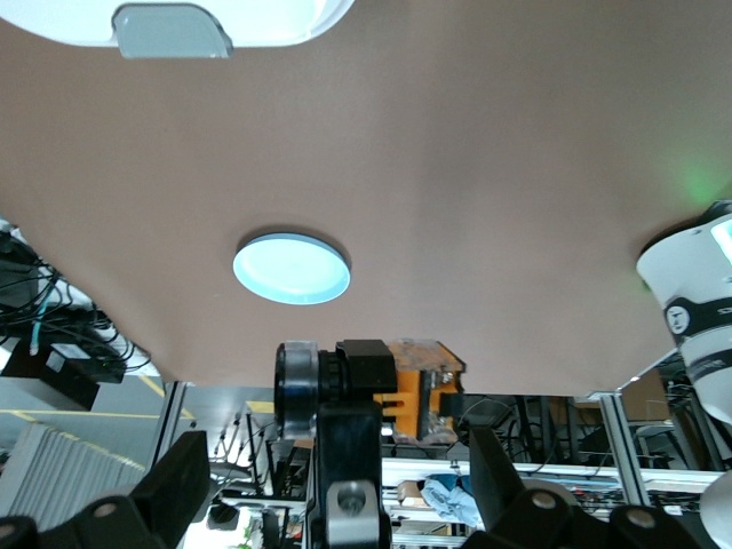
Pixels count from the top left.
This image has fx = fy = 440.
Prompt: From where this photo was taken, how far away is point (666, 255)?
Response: 23.9 in

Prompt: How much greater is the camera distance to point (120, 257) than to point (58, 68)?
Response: 10.7 in

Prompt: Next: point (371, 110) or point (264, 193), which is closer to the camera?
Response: point (371, 110)

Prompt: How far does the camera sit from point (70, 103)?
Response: 18.6 in

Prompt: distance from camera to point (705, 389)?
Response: 21.3 in

